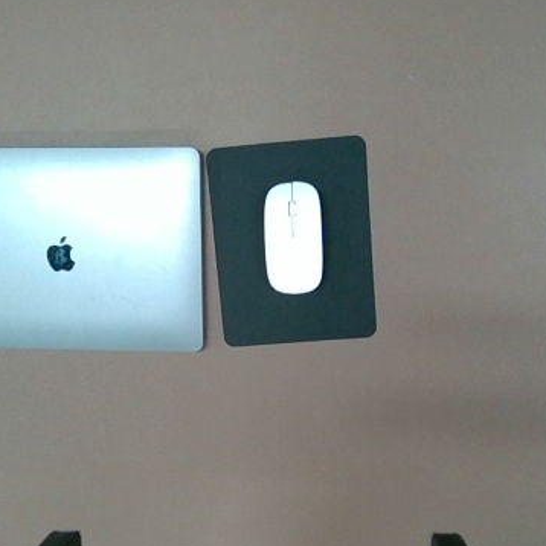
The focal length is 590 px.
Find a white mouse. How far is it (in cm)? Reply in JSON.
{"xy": [293, 208], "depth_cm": 59.9}
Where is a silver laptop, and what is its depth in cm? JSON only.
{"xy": [60, 249], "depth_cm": 62.7}
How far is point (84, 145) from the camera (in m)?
0.61
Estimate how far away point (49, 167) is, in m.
0.61
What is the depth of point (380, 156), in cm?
60.3
